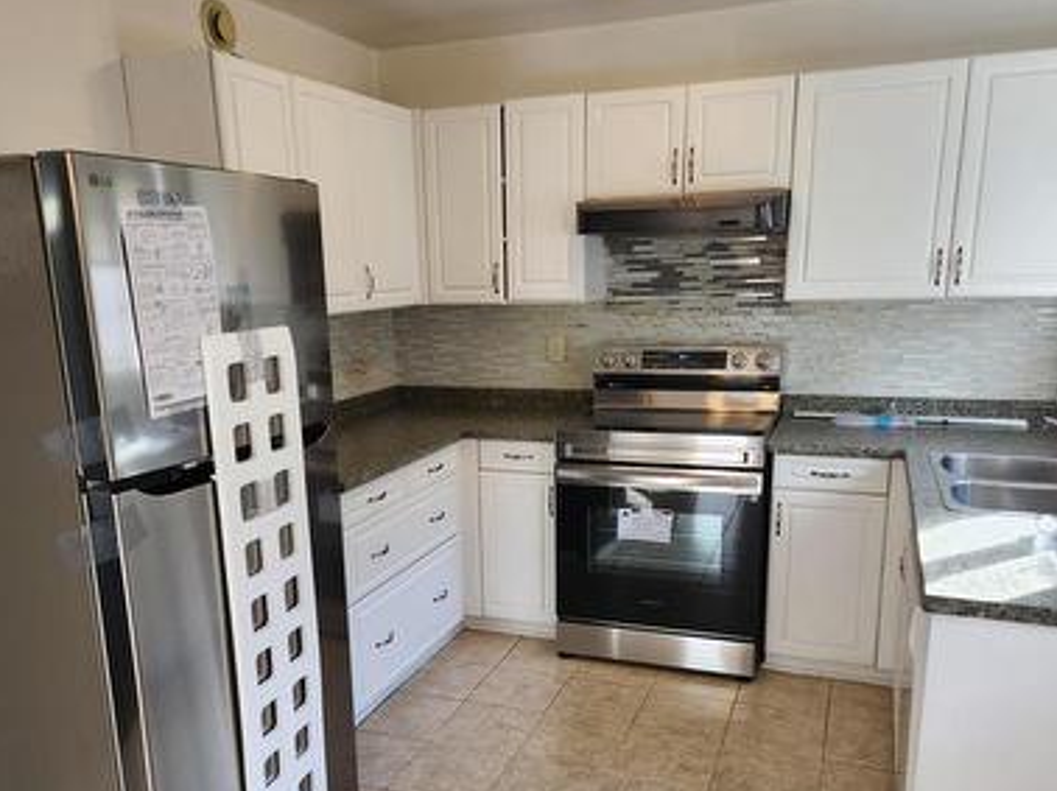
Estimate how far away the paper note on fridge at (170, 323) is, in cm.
160.5
